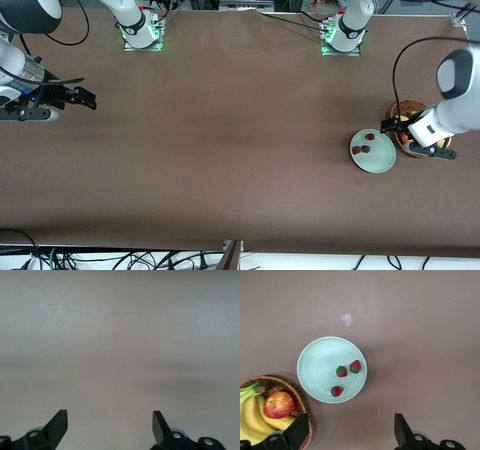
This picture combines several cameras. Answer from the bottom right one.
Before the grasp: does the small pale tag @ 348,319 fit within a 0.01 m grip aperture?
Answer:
no
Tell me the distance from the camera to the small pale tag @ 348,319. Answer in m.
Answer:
Estimated at 0.409 m.
